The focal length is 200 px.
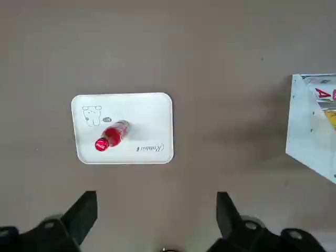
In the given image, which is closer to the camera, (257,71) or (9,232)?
(9,232)

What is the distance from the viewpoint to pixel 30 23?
580mm

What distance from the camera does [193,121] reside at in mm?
618

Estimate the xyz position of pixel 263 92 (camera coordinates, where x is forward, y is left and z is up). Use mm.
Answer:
(591, -275, 107)

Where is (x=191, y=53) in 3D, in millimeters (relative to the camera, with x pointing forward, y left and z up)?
(578, -64, 215)

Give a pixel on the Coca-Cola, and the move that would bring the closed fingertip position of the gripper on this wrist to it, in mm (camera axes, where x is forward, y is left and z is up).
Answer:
[111,136], offset (340, 131, 32)

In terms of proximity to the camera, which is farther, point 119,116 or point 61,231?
point 119,116

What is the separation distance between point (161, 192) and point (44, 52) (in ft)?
1.835

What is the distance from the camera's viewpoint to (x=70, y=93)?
24.32 inches

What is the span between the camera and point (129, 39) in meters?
0.577

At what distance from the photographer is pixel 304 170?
63.6 centimetres

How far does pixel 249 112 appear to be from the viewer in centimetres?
60.5

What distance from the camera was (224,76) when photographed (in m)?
0.587

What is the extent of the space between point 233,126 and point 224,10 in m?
0.327

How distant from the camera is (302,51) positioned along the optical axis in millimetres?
563

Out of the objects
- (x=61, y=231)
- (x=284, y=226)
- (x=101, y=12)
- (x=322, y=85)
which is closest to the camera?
(x=61, y=231)

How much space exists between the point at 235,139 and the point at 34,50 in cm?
65.8

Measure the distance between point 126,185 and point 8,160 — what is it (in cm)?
40.5
